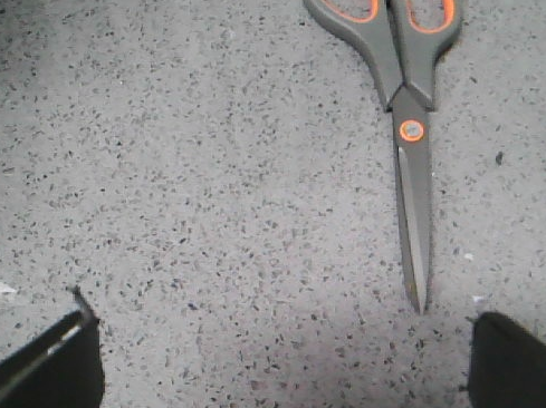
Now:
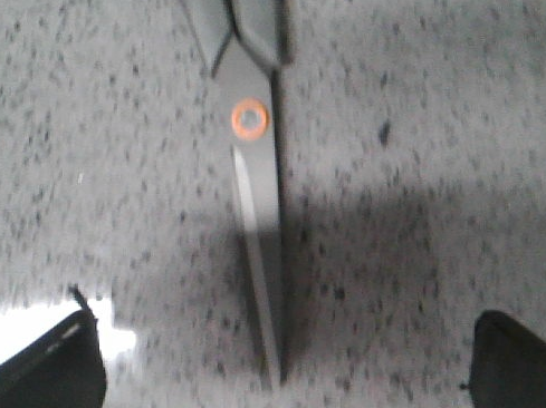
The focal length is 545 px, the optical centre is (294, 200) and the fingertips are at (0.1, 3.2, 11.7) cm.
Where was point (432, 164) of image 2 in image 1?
[533, 180]
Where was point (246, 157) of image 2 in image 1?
[406, 152]
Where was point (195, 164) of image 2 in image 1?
[367, 160]
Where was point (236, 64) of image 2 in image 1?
[404, 101]
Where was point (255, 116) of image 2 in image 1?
[415, 129]
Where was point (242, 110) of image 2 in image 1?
[407, 125]
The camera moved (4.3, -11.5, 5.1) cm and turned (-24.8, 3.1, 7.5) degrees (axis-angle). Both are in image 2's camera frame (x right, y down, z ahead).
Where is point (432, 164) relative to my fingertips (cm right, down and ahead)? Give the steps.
Match in image 1: (533, 180)
Lens distortion: small
Without the rotation = (533, 180) rotated by (24.8, -3.1, -7.5) degrees = (505, -107)
Shift in y = -107 - 164 = -271 px
Pixels from centre = -107 - 200 = -307 px
Depth = (focal length × move down - pixels from centre × move ahead) / shift = (545 × (-11.5) - (-307) × 5.1) / (-271) = (-6267.5 - (-1565.7)) / (-271) = -4701.8 / (-271) = 17.3 cm
Right of the camera = (x - centre x) × depth / focal length = (432 - 294) × 17.3 / 545 = 4.4 cm
Down from the camera = (y - centre y) × depth / focal length = (164 - 200) × 17.3 / 545 = -1.1 cm
From the fingertips = (right, down, depth) - fingertips = (4.4, -1.1, 17.3) - (0.1, 3.2, 11.7) = (4.3, -4.3, 5.6) cm
Between the fingers? no
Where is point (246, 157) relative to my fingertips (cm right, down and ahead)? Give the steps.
Match in image 1: (406, 152)
Lens distortion: small
Without the rotation = (406, 152) rotated by (24.8, -3.1, -7.5) degrees = (365, -125)
Shift in y = -125 - 157 = -282 px
Pixels from centre = -125 - 200 = -325 px
Depth = (focal length × move down - pixels from centre × move ahead) / shift = (545 × (-11.5) - (-325) × 5.1) / (-282) = (-6267.5 - (-1657.5)) / (-282) = -4610 / (-282) = 16.3 cm
Right of the camera = (x - centre x) × depth / focal length = (246 - 294) × 16.3 / 545 = -1.4 cm
Down from the camera = (y - centre y) × depth / focal length = (157 - 200) × 16.3 / 545 = -1.3 cm
From the fingertips = (right, down, depth) - fingertips = (-1.4, -1.3, 16.3) - (0.1, 3.2, 11.7) = (-1.5, -4.5, 4.6) cm
Between the fingers? no
